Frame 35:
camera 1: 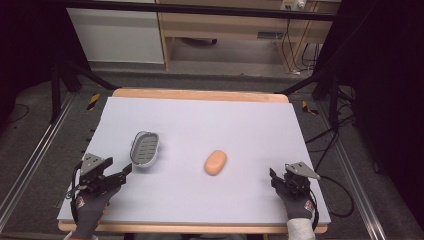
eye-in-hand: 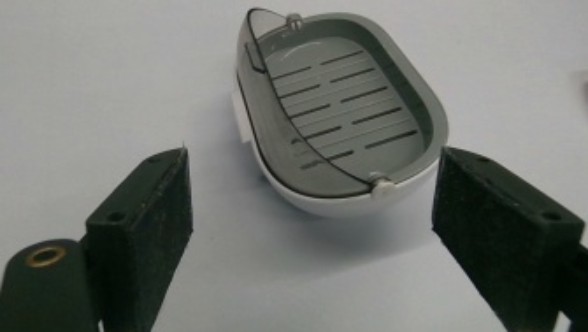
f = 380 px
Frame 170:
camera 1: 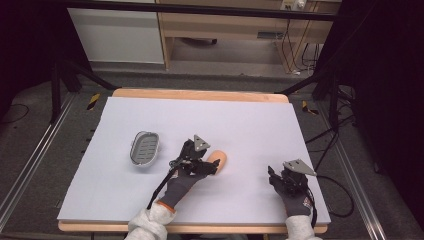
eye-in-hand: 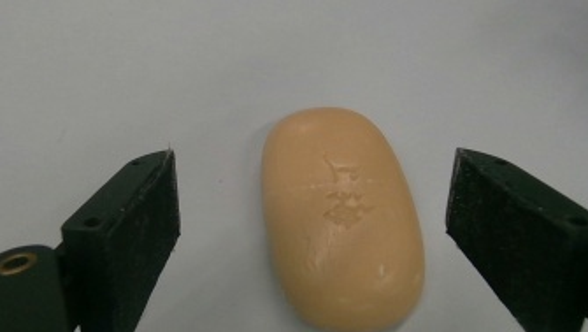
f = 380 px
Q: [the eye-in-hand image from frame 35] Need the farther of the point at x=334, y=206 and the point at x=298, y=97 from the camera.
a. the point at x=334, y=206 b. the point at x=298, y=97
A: b
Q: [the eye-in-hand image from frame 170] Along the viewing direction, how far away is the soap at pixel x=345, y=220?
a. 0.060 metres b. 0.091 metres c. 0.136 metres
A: c
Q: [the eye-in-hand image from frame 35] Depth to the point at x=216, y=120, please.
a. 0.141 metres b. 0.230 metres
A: b
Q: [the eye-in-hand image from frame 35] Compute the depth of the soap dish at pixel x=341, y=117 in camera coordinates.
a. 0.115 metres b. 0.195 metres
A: b
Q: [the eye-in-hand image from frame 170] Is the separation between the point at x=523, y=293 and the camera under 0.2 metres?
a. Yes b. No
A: a
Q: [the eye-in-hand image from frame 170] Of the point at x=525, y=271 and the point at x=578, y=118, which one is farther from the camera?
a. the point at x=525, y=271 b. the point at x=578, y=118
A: b
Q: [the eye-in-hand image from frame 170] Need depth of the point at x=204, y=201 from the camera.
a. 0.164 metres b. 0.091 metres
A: a
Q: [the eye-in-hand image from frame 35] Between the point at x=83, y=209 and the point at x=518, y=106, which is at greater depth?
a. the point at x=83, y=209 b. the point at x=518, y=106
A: b
